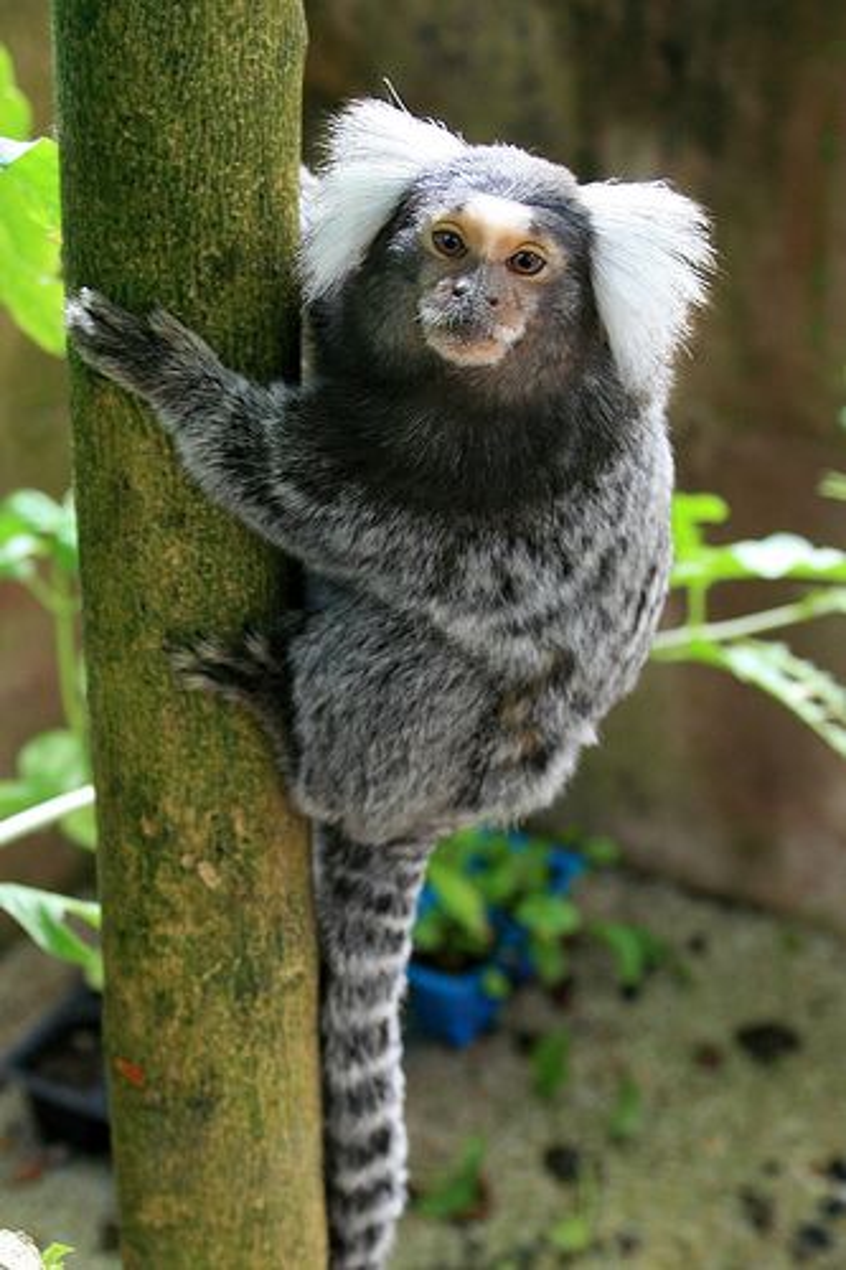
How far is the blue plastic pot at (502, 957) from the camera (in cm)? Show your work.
Edges: (527, 833), (424, 1039)
True span ≈ 6.7 cm
Span in pixels = √((527 − 424)² + (1039 − 833)²) = 230 px
Focal length ≈ 5010 px
Depth = focal length × true span ÷ span in pixels = 5010 × 6.7 ÷ 230 = 145.9 cm
